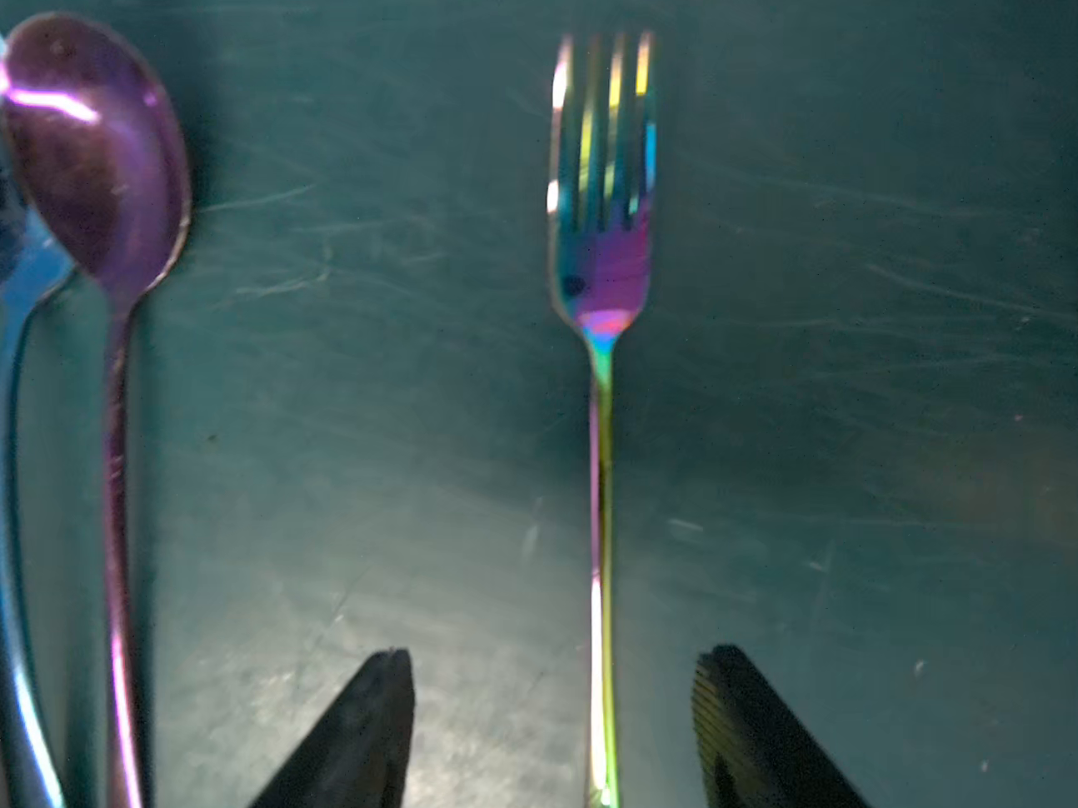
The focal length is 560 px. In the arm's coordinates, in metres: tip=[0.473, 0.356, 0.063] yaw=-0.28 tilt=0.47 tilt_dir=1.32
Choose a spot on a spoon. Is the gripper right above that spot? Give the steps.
Spoon: at (85, 105)
Where the gripper would land: (562, 598)
Gap right in the image ≈ -0.104 m
Gap up in the image ≈ 0.105 m
Image right, in the arm's axes = (cos(yaw), sin(yaw)) = (cos(-0.28), sin(-0.28)) = (0.961, -0.276)
Image up, in the arm's axes = (-sin(yaw), cos(yaw)) = (0.276, 0.961)
Move = gap right * image right + gap up * image up = -0.104 * (0.961, -0.276) + 0.105 * (0.276, 0.961) = (-0.071, 0.130) m
Target = tip + move = (0.473, 0.356) + (-0.071, 0.130) = (0.402, 0.486) m
Distance to move = sqrt((-0.071)^2 + 0.130^2) = 0.148 m
Lined up (within 0.02 m)? 0.148 >= 0.02, so no
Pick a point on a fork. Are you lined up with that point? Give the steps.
Fork: at (601, 130)
Where the gripper would land: (562, 598)
Gap right in the image ≈ 0.009 m
Gap up in the image ≈ 0.111 m
Image right, in the arm's axes = (cos(yaw), sin(yaw)) = (cos(-0.28), sin(-0.28)) = (0.961, -0.276)
Image up, in the arm's axes = (-sin(yaw), cos(yaw)) = (0.276, 0.961)
Move = gap right * image right + gap up * image up = 0.009 * (0.961, -0.276) + 0.111 * (0.276, 0.961) = (0.039, 0.104) m
Target = tip + move = (0.473, 0.356) + (0.039, 0.104) = (0.512, 0.460) m
Distance to move = sqrt(0.039^2 + 0.104^2) = 0.111 m
Lined up (within 0.02 m)? 0.111 >= 0.02, so no
